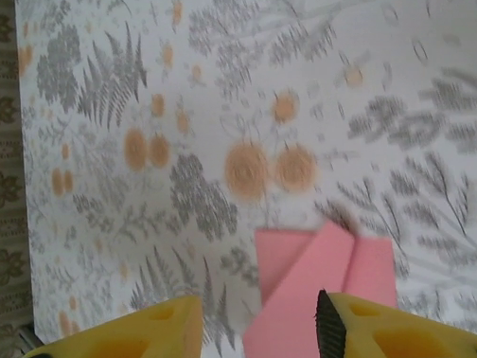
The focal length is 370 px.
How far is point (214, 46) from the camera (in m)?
0.267
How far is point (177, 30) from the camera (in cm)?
29.5
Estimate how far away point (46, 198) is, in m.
0.533
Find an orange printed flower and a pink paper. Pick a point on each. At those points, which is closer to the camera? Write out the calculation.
Orange printed flower: at (135, 146), depth ≈ 35.1 cm
Pink paper: at (280, 344), depth ≈ 22.3 cm
Comparison: 22.3 < 35.1
Closer: pink paper
